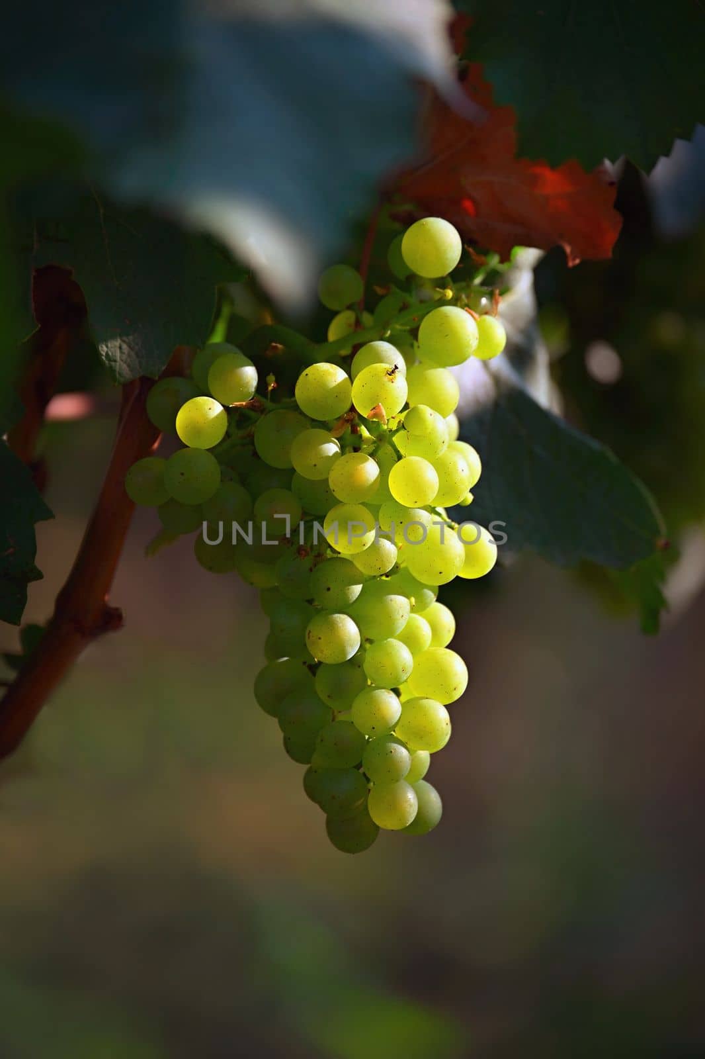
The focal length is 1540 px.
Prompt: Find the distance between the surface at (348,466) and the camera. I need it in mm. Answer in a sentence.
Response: The distance between the lens and the surface at (348,466) is 352 millimetres.

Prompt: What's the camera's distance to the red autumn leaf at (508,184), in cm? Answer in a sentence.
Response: Seen from the camera, the red autumn leaf at (508,184) lies at a depth of 42.6 centimetres.

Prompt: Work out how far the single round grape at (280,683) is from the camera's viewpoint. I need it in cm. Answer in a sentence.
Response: The range from the camera to the single round grape at (280,683) is 38.0 centimetres.

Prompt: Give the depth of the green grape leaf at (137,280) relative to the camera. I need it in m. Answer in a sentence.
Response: The green grape leaf at (137,280) sits 0.383 metres from the camera.

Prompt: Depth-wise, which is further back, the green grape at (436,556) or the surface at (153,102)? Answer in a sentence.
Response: Depth comparison of the green grape at (436,556) and the surface at (153,102): the farther is the green grape at (436,556).

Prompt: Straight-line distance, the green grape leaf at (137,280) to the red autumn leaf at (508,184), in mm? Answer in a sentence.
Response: A string stretched from the green grape leaf at (137,280) to the red autumn leaf at (508,184) would measure 111 millimetres.

